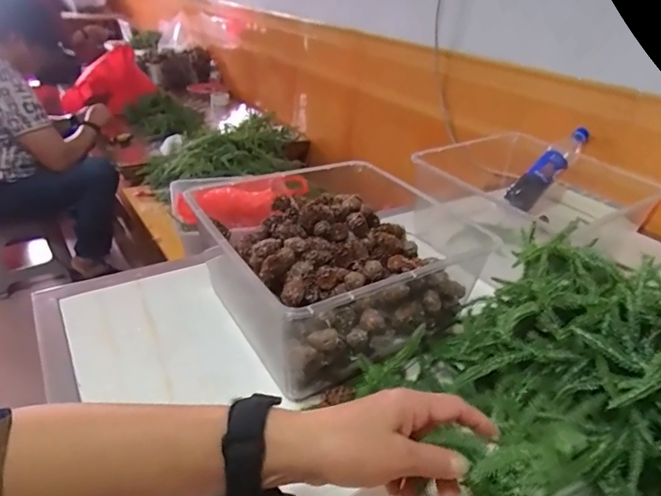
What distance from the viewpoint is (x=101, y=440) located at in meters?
0.274

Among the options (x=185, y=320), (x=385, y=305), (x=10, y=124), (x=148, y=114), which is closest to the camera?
(x=385, y=305)

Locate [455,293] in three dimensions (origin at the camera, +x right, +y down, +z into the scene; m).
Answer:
(0.157, 0.058, 0.566)

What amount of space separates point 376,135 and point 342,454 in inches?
68.90

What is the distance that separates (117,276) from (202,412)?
0.435m

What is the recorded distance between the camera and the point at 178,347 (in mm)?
669

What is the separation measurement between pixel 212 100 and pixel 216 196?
1.419 metres

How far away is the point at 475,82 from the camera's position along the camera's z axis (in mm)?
1257

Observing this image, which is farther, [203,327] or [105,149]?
[105,149]

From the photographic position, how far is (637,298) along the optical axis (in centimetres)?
42.0

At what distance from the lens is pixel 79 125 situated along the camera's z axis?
1730 mm

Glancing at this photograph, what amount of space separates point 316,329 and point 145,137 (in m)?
1.635

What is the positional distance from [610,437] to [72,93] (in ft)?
8.001

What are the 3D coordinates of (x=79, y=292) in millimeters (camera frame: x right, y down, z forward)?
(-351, 62, 629)

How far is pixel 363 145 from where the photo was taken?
1963 mm

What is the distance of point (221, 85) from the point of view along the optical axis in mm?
2601

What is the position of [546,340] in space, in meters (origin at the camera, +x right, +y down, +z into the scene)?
(0.218, 0.094, 0.452)

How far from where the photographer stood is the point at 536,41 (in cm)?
166.0

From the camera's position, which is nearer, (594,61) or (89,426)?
(89,426)

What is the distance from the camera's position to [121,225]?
217.9cm

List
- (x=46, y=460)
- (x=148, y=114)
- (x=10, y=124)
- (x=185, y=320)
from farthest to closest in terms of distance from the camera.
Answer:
(x=148, y=114) > (x=10, y=124) > (x=185, y=320) > (x=46, y=460)

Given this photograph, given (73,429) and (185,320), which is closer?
(73,429)

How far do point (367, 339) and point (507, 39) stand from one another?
1.530 metres
